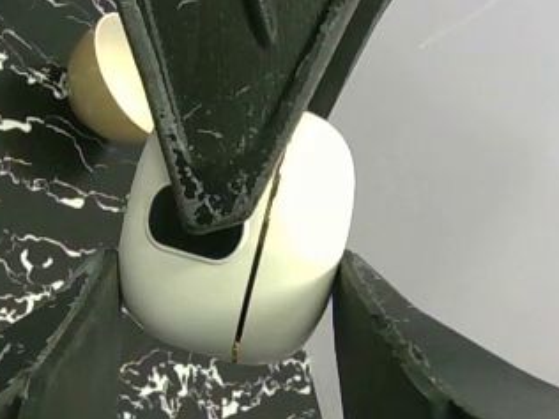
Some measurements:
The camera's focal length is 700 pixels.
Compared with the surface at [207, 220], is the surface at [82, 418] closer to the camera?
yep

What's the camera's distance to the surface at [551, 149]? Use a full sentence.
The picture puts the surface at [551, 149] at a depth of 70.1 cm.

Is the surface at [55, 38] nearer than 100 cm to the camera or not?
yep

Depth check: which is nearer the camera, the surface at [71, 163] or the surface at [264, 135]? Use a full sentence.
Of the two, the surface at [71, 163] and the surface at [264, 135], the one nearest the camera is the surface at [264, 135].

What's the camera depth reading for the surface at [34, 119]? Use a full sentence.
The surface at [34, 119] has a depth from the camera of 53.8 cm.

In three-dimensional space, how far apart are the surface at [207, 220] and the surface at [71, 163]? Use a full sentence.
Measured in 3D, the distance from the surface at [207, 220] to the surface at [71, 163] is 46.4 cm.

